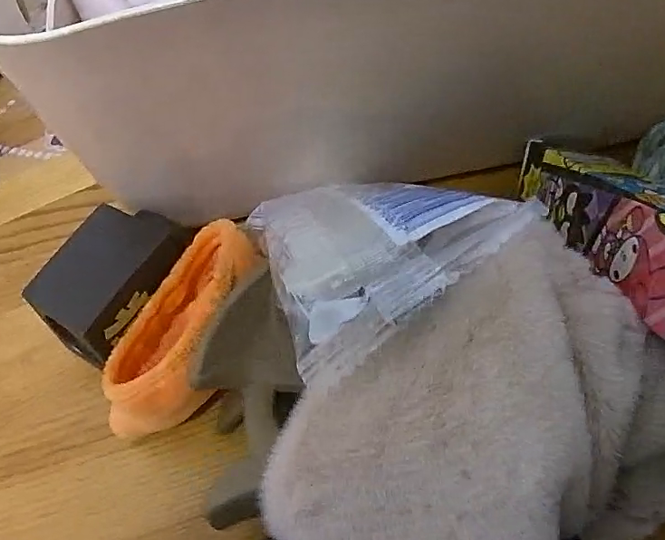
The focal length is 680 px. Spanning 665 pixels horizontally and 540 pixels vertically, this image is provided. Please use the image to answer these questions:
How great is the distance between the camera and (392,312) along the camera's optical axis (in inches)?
4.89

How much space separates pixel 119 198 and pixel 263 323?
0.262 ft

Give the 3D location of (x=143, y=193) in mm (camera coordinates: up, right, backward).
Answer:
(25, -59, -204)

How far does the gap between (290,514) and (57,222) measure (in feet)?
0.61

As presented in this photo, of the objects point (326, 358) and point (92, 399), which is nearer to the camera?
point (326, 358)

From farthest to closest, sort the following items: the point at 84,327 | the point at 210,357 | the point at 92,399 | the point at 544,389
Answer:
the point at 92,399 → the point at 84,327 → the point at 210,357 → the point at 544,389

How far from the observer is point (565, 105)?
0.20 meters

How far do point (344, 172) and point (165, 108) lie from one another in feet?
0.22

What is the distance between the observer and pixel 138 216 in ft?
0.67

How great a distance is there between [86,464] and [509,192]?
162mm

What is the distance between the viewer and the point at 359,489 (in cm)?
11.5

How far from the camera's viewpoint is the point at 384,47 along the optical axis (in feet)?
0.51

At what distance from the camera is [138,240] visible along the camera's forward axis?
19.8 centimetres

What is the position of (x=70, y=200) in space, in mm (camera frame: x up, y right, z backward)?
(31, -108, -264)

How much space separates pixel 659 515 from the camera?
142 mm

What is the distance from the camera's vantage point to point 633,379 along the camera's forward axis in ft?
0.40

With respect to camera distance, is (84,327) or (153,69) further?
(84,327)

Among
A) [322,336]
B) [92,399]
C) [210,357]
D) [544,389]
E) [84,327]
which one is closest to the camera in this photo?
[544,389]

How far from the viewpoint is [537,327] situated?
0.379 feet

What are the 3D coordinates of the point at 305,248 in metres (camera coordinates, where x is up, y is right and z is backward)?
(0.005, -0.006, -0.142)

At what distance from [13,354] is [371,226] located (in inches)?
6.09

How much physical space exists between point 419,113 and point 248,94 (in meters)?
0.05

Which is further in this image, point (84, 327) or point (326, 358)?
point (84, 327)
